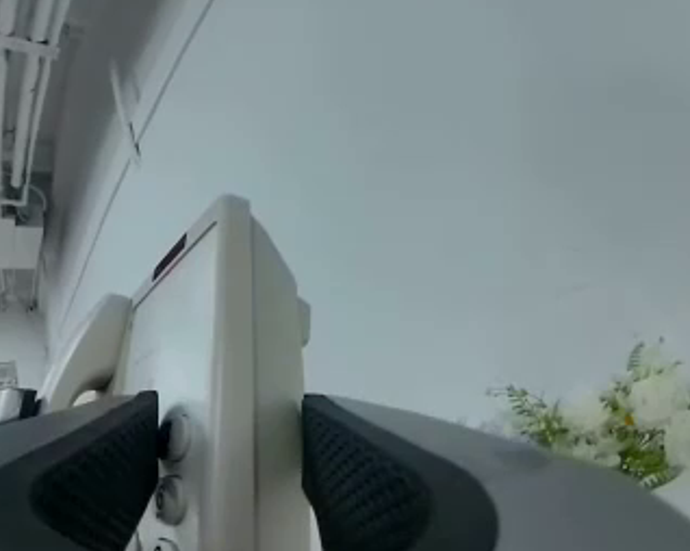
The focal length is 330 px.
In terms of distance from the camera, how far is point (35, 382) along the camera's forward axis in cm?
320.2

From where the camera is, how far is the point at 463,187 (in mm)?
451

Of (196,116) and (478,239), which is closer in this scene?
(478,239)

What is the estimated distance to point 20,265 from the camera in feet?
7.55

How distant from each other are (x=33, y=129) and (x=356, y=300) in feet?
6.77

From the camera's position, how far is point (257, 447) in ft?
0.27

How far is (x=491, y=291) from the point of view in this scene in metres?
0.44

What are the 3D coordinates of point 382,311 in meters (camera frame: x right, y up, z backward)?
(0.060, -0.055, -0.535)

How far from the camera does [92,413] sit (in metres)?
0.06

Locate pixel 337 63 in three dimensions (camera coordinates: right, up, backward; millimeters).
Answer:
(8, 372, -530)

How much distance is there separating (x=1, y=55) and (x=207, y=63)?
4.001ft

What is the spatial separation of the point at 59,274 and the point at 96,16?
2.32 m

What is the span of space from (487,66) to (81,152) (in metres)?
2.33

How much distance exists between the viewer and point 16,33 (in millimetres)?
745

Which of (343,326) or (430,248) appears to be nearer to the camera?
(430,248)

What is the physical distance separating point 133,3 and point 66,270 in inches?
86.72

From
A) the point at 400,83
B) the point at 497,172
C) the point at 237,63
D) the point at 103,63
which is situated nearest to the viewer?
the point at 497,172

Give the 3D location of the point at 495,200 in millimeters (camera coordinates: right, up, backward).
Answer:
(197, 91, -429)

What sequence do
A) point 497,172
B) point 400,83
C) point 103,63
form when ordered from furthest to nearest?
point 103,63
point 400,83
point 497,172

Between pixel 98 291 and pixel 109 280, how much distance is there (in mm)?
241

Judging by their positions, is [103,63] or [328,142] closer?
[328,142]

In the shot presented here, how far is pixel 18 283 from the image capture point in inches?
117.39

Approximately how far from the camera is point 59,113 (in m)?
1.74
